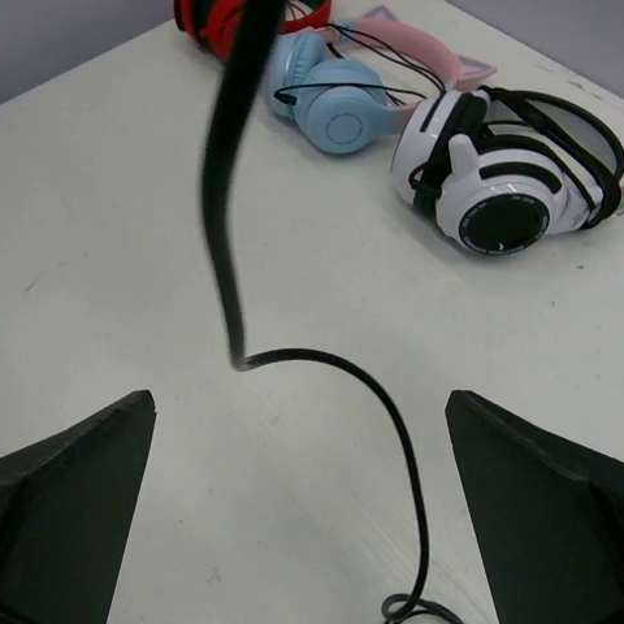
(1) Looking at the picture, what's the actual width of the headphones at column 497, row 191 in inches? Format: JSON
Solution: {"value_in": 7.2}
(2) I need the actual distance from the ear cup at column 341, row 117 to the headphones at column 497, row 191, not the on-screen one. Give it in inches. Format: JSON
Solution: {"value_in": 6.4}
